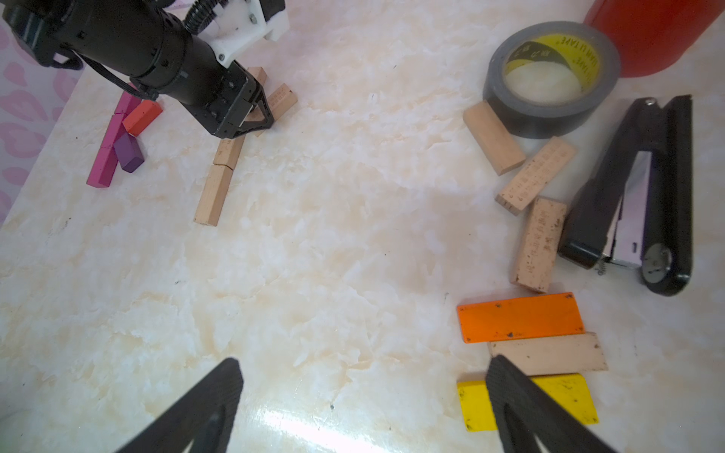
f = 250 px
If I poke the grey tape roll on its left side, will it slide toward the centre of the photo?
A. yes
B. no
B. no

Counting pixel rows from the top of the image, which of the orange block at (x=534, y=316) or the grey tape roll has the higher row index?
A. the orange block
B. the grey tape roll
A. the orange block

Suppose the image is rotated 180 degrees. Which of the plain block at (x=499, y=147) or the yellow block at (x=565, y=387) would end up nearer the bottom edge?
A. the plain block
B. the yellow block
A. the plain block

